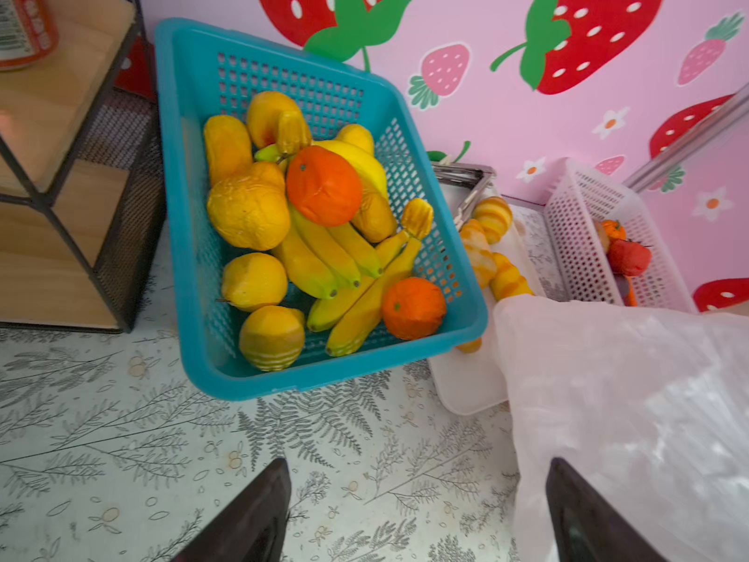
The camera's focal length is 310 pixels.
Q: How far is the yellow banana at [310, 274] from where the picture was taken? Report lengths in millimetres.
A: Close to 312 millimetres.
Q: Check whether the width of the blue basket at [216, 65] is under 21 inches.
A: yes
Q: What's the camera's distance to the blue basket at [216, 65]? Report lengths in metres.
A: Close to 0.334 metres.
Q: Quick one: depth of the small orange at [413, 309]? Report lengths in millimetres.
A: Looks like 325 millimetres.
